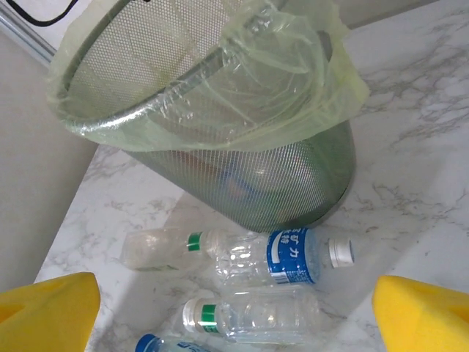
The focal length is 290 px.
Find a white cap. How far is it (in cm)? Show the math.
Location: (341, 251)
Endpoints: (340, 239), (343, 266)
Apparent size = sqrt((343 - 340)^2 + (266 - 239)^2) = 27 px
Actual size: about 2.9 cm
Depth = focal length * actual size / apparent size = 290 * 2.9 / 27 = 31.1 cm
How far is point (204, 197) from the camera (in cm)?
30.8
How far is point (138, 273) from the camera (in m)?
0.493
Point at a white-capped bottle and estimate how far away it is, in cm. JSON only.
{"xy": [269, 314], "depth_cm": 30.7}
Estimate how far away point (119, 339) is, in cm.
44.5
